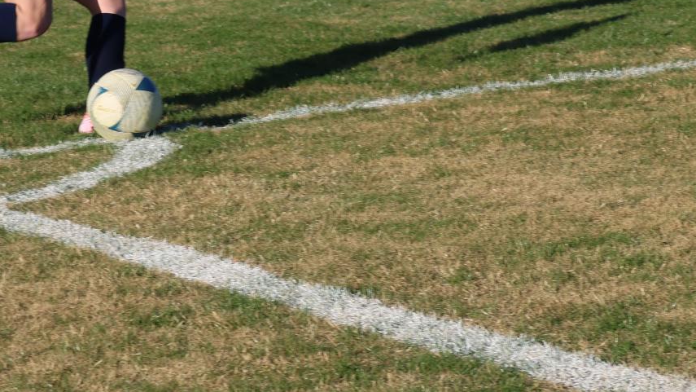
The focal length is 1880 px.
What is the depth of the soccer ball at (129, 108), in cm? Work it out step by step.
Edge pixels: (86, 104), (163, 104)
Physical span ≈ 27.4 cm
Span in pixels = 163 - 86 = 77 px
Distance from the camera = focal length × physical span / span in pixels = 1880 × 27.4 / 77 = 669.0 cm
